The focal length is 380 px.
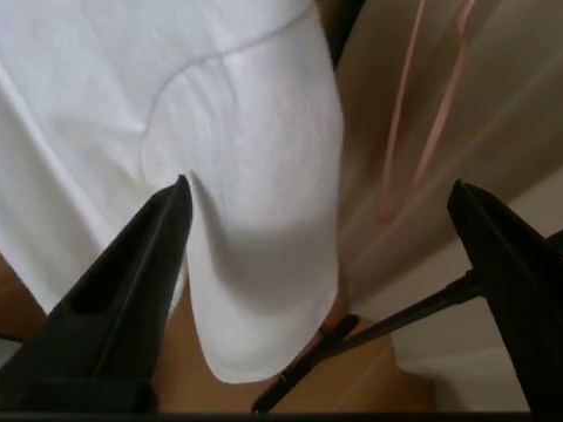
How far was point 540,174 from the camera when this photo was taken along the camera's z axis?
490mm

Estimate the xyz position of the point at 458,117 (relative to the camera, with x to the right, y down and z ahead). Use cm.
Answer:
(27.0, -14.3, 56.6)

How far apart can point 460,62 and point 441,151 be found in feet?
0.519

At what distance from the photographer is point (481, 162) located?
565 mm

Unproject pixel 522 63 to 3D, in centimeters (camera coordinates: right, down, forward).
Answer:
(29.3, -17.9, 44.5)

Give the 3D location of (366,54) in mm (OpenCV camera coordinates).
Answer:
(151, -278, 662)

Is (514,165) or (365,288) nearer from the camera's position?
(514,165)

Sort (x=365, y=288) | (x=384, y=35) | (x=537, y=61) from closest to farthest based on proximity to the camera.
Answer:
1. (x=537, y=61)
2. (x=384, y=35)
3. (x=365, y=288)

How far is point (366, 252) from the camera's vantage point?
1064 mm

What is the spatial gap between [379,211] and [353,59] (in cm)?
36.5

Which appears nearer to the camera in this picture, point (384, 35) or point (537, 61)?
point (537, 61)

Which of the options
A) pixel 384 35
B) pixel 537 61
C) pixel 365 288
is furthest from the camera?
pixel 365 288

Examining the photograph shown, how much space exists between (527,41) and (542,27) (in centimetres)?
2.2

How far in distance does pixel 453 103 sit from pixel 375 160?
0.829ft

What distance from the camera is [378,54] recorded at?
2.094 feet

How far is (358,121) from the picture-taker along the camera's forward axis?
0.780m

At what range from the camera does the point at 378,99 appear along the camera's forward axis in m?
0.695

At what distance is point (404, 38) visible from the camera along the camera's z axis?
1.890 feet

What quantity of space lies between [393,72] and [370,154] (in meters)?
0.208

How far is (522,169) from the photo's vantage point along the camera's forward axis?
0.509 metres

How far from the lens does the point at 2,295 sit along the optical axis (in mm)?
988

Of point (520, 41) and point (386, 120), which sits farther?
point (386, 120)

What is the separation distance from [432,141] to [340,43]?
0.785ft
